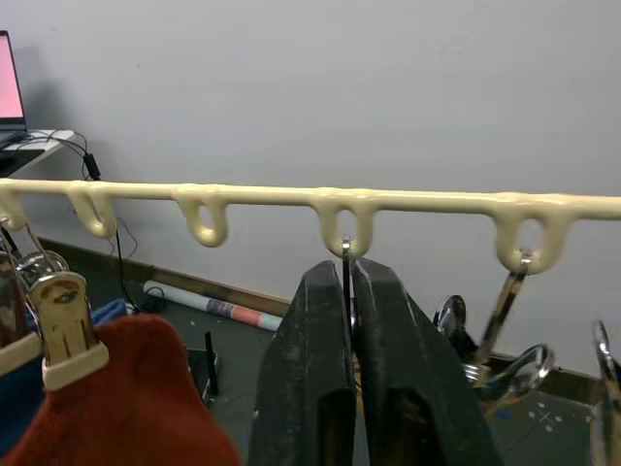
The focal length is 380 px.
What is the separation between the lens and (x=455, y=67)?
2.287ft

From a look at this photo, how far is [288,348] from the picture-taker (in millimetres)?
67

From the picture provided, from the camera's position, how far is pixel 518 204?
8.6 centimetres

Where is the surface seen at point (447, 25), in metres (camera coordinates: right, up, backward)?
(0.244, 0.365, -0.667)

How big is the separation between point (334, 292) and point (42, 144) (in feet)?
3.44

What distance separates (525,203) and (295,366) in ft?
0.21

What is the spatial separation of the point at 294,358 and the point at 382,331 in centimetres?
1.7

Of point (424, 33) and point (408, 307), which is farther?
point (424, 33)

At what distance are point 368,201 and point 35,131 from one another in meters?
1.11

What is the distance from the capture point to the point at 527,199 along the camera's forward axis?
0.286ft

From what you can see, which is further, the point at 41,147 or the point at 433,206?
the point at 41,147

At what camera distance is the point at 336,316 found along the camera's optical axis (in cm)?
7.2

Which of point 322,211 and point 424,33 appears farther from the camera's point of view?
point 424,33

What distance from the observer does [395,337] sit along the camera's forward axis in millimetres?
67

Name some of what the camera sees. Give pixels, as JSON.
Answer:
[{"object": "metal clip", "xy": [345, 249]}]

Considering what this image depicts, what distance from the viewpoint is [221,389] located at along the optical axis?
1.00m

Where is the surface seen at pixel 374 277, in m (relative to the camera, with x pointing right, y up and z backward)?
(0.014, -0.010, -0.085)

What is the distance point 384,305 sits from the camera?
0.08 metres
